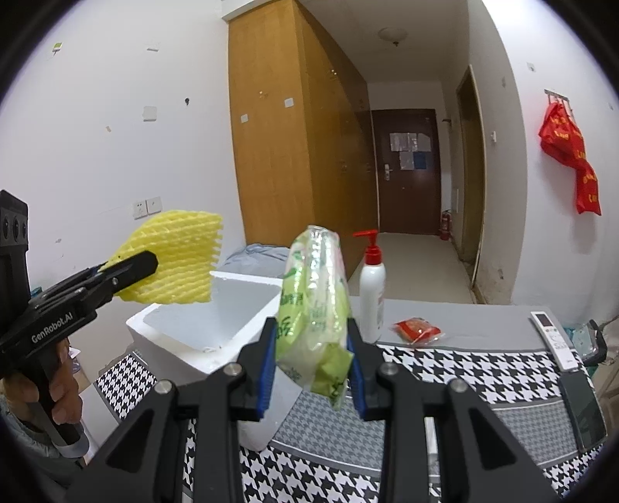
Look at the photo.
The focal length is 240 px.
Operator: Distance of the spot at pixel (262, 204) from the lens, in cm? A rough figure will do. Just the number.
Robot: 160
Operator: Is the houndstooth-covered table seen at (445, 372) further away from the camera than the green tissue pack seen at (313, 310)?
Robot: yes
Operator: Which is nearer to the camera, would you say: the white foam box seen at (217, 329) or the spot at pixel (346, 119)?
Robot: white foam box seen at (217, 329)
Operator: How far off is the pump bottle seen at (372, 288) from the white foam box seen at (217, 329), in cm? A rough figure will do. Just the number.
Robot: 26
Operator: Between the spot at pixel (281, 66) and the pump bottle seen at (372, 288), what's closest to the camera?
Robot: pump bottle seen at (372, 288)
